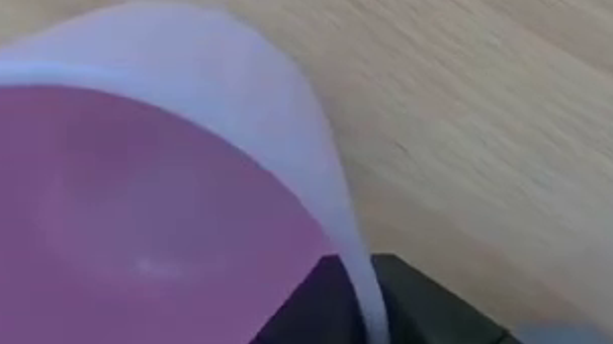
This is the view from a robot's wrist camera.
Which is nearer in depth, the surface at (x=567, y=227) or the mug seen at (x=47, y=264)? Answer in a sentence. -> The surface at (x=567, y=227) and the mug seen at (x=47, y=264) differ in depth, and the closer of them is the mug seen at (x=47, y=264).
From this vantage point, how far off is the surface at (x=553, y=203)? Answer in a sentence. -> The surface at (x=553, y=203) sits 6.9 inches from the camera.
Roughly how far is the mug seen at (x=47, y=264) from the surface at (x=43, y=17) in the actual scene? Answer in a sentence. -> Between the mug seen at (x=47, y=264) and the surface at (x=43, y=17), the distance is 2.5 inches.
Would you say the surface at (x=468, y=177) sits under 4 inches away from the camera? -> nope
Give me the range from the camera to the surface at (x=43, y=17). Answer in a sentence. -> Relative to the camera, the surface at (x=43, y=17) sits at a depth of 6.5 inches.
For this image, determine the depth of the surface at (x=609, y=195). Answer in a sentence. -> The picture puts the surface at (x=609, y=195) at a depth of 6.9 inches.
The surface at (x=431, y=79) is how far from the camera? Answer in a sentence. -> The depth of the surface at (x=431, y=79) is 6.5 inches.
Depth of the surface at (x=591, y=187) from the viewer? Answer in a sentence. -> The estimated depth of the surface at (x=591, y=187) from the camera is 6.9 inches.
